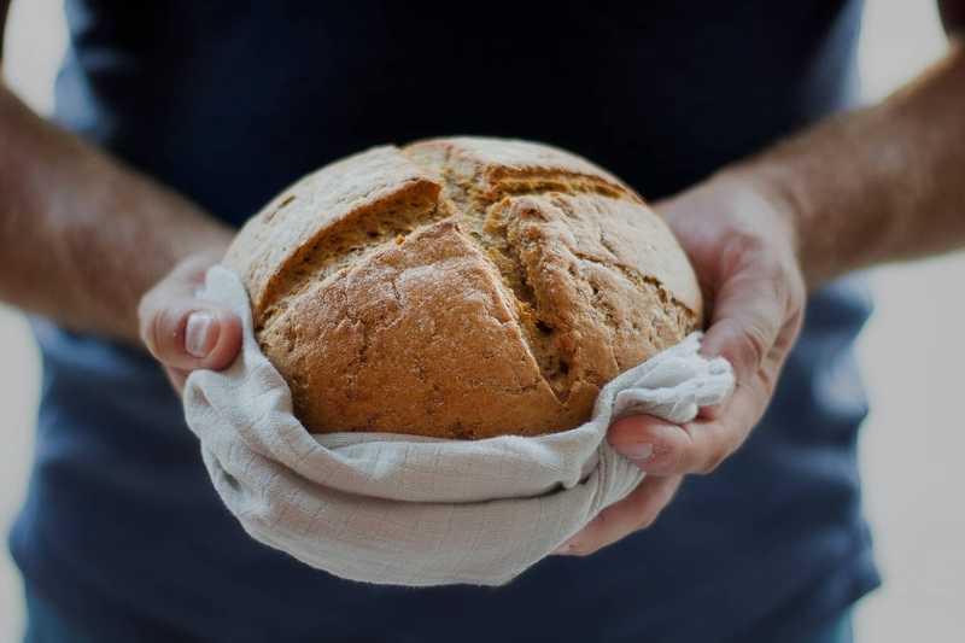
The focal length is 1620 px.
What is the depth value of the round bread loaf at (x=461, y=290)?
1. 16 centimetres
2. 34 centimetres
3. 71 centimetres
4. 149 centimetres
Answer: 3
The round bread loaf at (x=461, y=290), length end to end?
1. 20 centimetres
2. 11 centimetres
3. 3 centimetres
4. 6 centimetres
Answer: 1
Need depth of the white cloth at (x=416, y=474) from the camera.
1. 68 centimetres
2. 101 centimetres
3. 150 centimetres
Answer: 1
